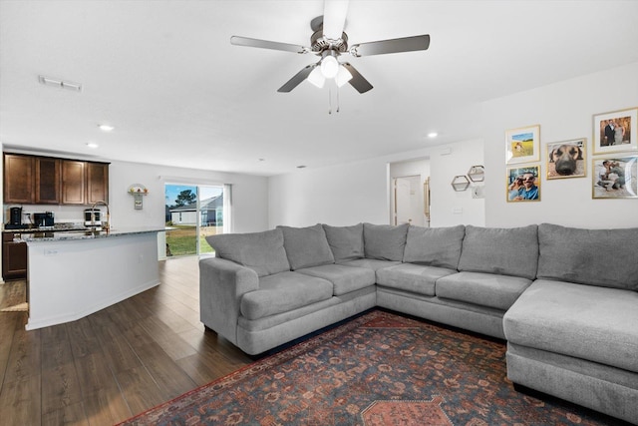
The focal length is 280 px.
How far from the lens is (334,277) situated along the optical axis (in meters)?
2.79

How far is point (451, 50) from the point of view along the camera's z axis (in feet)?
7.48

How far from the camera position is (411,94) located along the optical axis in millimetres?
3145

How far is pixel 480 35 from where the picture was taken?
2082 millimetres

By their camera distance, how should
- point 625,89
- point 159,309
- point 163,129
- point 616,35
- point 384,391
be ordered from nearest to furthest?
point 384,391, point 616,35, point 625,89, point 159,309, point 163,129

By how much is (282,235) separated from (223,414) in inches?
73.7

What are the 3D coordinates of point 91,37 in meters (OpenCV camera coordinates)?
(-1.65, -1.27, 2.01)

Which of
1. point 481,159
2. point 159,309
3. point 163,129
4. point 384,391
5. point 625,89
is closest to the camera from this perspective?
point 384,391

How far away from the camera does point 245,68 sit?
2.50 m

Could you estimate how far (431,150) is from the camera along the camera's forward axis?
5.79 meters

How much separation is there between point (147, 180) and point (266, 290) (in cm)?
626

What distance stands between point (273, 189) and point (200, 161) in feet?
10.4

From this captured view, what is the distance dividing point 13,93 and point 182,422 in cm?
364

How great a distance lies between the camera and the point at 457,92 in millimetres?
3115

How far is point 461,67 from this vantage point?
2.56 meters

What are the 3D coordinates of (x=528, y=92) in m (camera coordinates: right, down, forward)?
(2.32, -1.33, 3.08)

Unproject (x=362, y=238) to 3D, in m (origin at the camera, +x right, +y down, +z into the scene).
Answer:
(0.62, 0.37, 3.96)

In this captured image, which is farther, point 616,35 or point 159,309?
point 159,309

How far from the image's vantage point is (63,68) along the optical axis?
2420mm

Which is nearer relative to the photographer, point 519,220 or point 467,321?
point 467,321

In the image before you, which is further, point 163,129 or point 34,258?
point 163,129

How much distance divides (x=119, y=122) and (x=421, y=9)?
398cm

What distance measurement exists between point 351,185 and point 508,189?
168 inches
